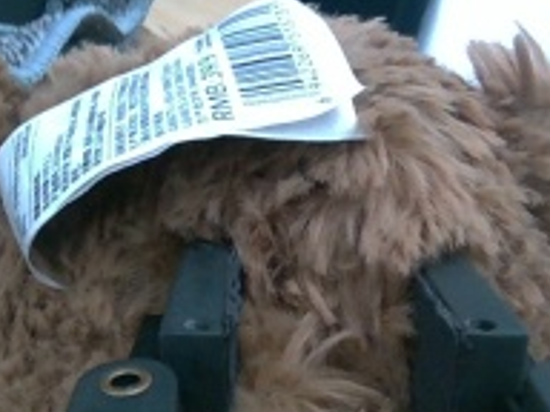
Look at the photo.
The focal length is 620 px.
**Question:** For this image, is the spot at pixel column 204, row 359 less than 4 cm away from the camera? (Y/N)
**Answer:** N.

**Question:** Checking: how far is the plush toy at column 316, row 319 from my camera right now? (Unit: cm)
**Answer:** I'd say 9.3 cm.

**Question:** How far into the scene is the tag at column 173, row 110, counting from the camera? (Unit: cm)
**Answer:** Estimated at 10.5 cm.

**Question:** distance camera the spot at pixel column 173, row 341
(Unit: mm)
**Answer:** I'd estimate 78 mm.

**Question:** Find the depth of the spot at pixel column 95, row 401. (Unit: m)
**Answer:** Roughly 0.068 m from the viewpoint.

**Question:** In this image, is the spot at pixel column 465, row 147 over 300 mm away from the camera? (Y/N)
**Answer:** N.

